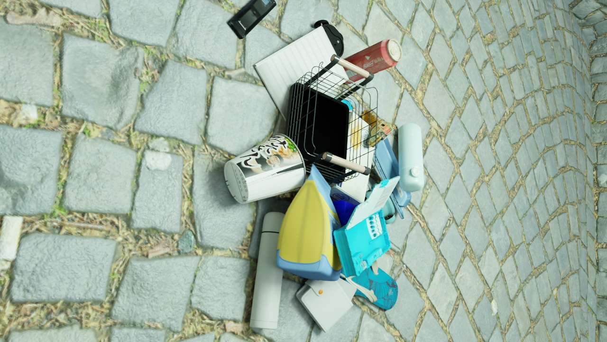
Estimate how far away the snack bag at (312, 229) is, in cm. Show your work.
Opposite edges: (313, 164), (313, 279)
Physical size parallel to the image plane ≈ 23.1 cm
Apparent size = 279 - 164 = 115 px
Focal length ≈ 440 px
Depth = focal length · physical size / apparent size = 440 · 23.1 / 115 = 88.4 cm
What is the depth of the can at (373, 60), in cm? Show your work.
Opposite edges: (346, 71), (402, 49)
Physical size parallel to the image plane ≈ 15.0 cm
Apparent size = √((402 - 346)² + (71 - 49)²) = 60 px
Depth = focal length · physical size / apparent size = 440 · 15.0 / 60 = 110.0 cm
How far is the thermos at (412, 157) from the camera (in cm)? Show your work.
Opposite edges: (409, 122), (411, 192)
Physical size parallel to the image plane ≈ 19.2 cm
Apparent size = √((411 - 409)² + (192 - 122)²) = 70 px
Depth = focal length · physical size / apparent size = 440 · 19.2 / 70 = 120.7 cm
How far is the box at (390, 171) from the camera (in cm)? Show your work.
Opposite edges: (375, 145), (403, 215)
Physical size parallel to the image plane ≈ 20.3 cm
Apparent size = √((403 - 375)² + (215 - 145)²) = 75 px
Depth = focal length · physical size / apparent size = 440 · 20.3 / 75 = 119.1 cm
